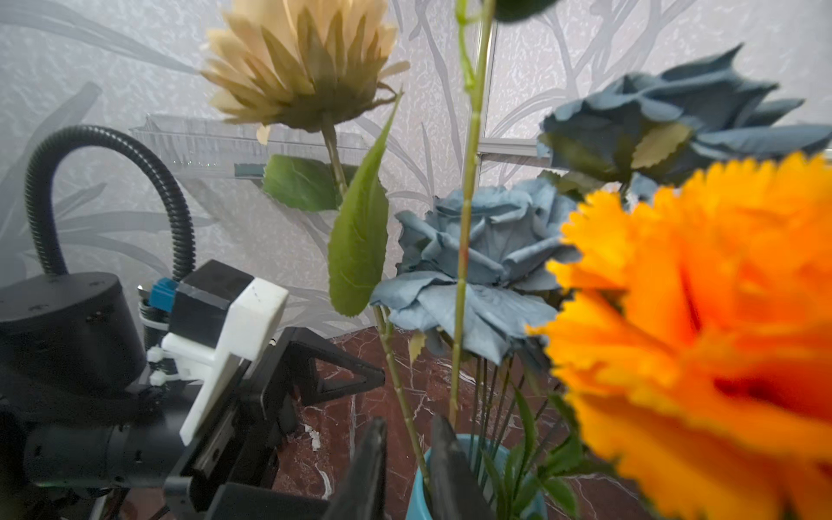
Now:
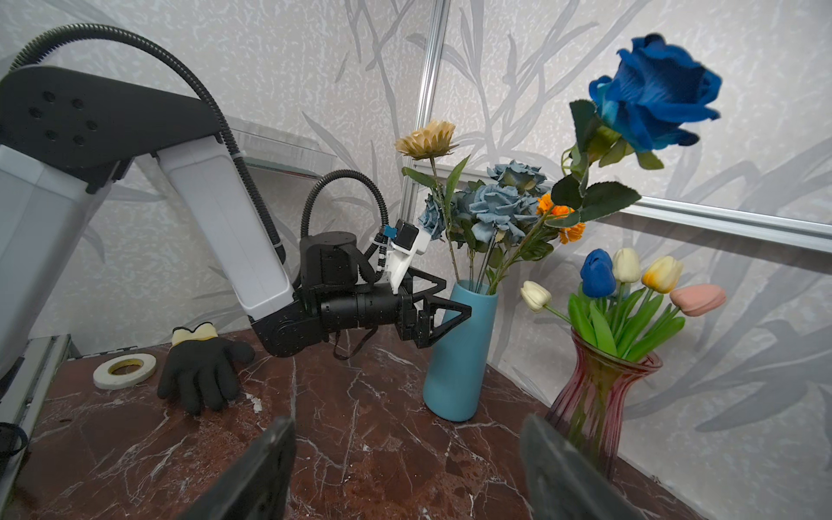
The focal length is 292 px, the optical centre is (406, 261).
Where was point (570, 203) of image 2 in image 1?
moved
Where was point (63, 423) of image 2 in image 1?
hidden
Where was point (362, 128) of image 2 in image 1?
[410, 111]
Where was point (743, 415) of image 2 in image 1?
out of view
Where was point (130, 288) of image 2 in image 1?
hidden
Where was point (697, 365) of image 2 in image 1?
out of view
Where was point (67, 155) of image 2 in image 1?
moved
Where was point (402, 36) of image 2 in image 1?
out of view
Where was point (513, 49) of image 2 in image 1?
out of view
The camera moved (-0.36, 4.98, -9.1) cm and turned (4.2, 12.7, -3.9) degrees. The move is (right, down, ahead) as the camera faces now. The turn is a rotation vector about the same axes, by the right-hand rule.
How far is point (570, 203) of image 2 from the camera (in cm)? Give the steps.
Match in image 1: it moved, so can't triangulate
Depth by eye ~ 33.8 cm
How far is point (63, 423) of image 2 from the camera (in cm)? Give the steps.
Match in image 1: hidden, so can't triangulate
Depth by eye ~ 37.7 cm
